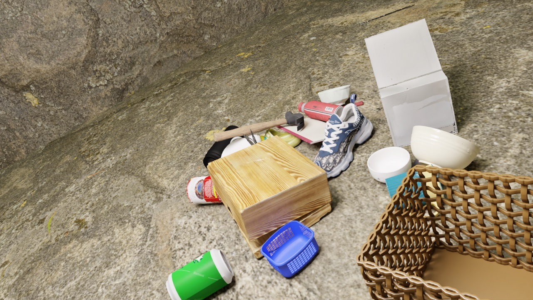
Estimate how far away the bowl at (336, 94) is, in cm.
135.8
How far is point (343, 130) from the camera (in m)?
1.042
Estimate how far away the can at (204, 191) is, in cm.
118.5
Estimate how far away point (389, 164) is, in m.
0.933
